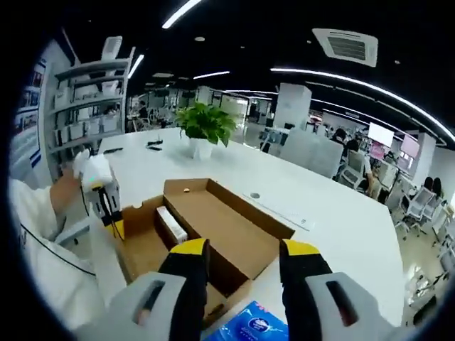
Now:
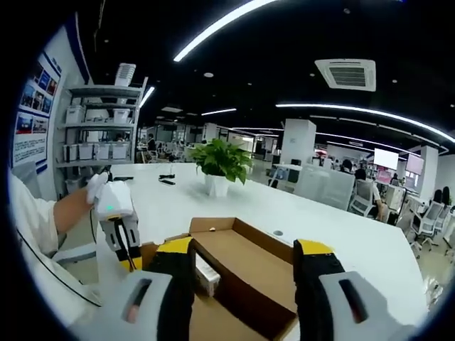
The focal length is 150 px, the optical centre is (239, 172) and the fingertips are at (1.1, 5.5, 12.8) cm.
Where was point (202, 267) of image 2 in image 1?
[172, 226]
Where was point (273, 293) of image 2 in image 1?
[231, 254]
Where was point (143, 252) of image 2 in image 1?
[124, 216]
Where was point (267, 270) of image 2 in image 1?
[232, 231]
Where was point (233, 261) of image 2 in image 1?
[201, 222]
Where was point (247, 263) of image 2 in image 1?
[213, 222]
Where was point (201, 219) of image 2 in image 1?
[174, 181]
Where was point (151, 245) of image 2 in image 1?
[130, 208]
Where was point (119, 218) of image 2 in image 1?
[101, 187]
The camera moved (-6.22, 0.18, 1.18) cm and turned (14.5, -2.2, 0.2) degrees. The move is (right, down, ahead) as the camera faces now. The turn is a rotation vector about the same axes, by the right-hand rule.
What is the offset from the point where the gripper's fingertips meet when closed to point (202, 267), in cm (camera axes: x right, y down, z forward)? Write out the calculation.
Same point in image 1: (172, 226)
Lens distortion: too large to triangulate
Depth: about 24.4 cm
Right of the camera: about -7.4 cm
Down from the camera: about 18.4 cm
From the fingertips = (right, down, depth) - fingertips = (-7.4, 18.4, 24.4) - (1.1, 5.5, 12.8) = (-8.5, 12.9, 11.6) cm
Is that point where the fingertips would close? no
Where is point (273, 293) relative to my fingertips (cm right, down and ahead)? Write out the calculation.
Same point in image 1: (231, 254)
Lens distortion: too large to triangulate
Depth: about 17.8 cm
Right of the camera: about 5.4 cm
Down from the camera: about 19.4 cm
From the fingertips = (right, down, depth) - fingertips = (5.4, 19.4, 17.8) - (1.1, 5.5, 12.8) = (4.3, 13.9, 5.0) cm
Is that point where the fingertips would close? no
